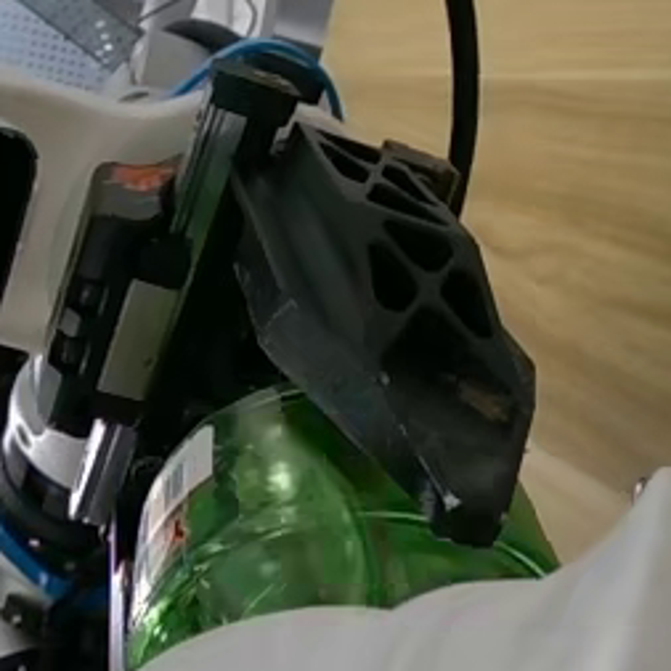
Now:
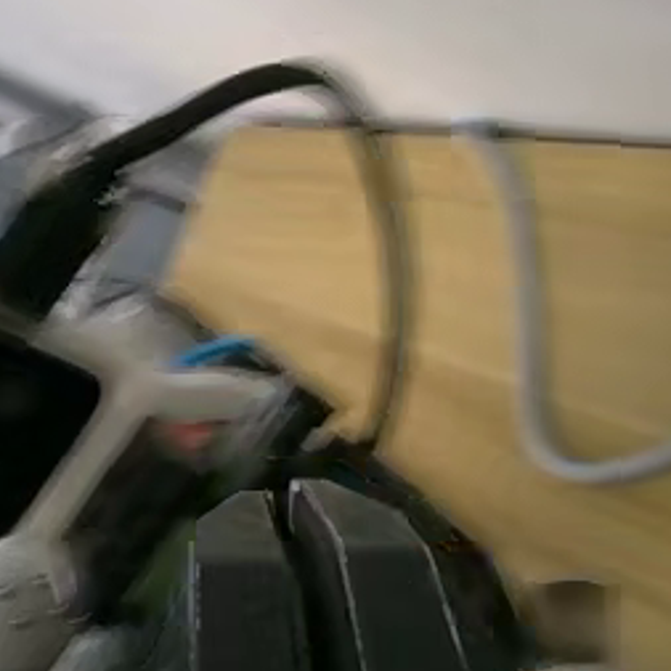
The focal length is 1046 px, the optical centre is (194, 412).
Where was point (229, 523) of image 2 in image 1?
on the gripper
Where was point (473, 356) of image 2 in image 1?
[659, 64]
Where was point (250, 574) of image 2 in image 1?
on the gripper
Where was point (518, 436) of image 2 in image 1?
out of view
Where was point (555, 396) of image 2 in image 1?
out of view
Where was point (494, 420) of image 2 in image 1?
out of view
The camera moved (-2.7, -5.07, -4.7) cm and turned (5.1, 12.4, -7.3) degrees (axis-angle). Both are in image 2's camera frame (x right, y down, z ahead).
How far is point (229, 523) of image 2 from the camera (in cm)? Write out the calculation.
Same point in image 1: it moves with the camera, so can't triangulate
Estimated depth ~ 8.9 cm
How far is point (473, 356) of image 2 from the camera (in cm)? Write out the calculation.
Same point in image 1: (659, 64)
Lens distortion: small
Corrected for the turn = (659, 64) rotated by (-5.1, -12.4, 7.3) degrees = (432, 227)
Shift in y = 227 - 356 = -129 px
Pixels from centre = 227 - 412 = -185 px
Depth = (focal length * move down - pixels from centre * move ahead) / shift = (1046 * (-5.07) - (-185) * (-4.7)) / (-129) = (-5303.22 - 869.5) / (-129) = -6172.72 / (-129) = 47.9 cm
